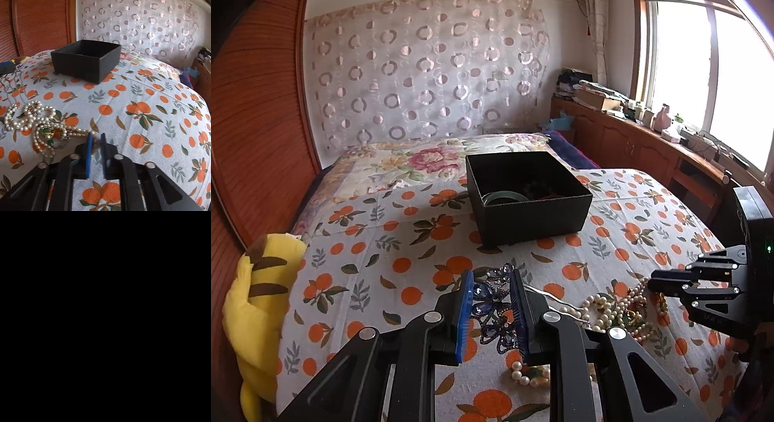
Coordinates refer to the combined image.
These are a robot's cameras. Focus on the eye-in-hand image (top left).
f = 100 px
What's the distance from my viewpoint to the spot at (175, 104)?
a. 7 inches
b. 4 inches
c. 13 inches
Answer: a.
Roughly how far is the spot at (156, 93) from the spot at (114, 100) in the actual scene?
a. 8 inches
b. 4 inches
Answer: b.
How much is the distance from the orange-print bedspread at (147, 115) to the spot at (30, 113)?
a. 8 inches
b. 11 inches
Answer: a.
What depth would a depth sensor at the camera report for the orange-print bedspread at (147, 115)?
a. 19 inches
b. 6 inches
c. 11 inches
Answer: b.
Between the spot at (129, 151) and the spot at (177, 78), how far is it?
a. 45 inches
b. 32 inches
c. 22 inches
d. 16 inches
Answer: a.
Estimate depth: the spot at (129, 151).
a. 1 inch
b. 3 inches
c. 5 inches
d. 2 inches
Answer: c.
how far away is the spot at (156, 93) from the camera in this shot
a. 8 inches
b. 17 inches
c. 37 inches
Answer: a.
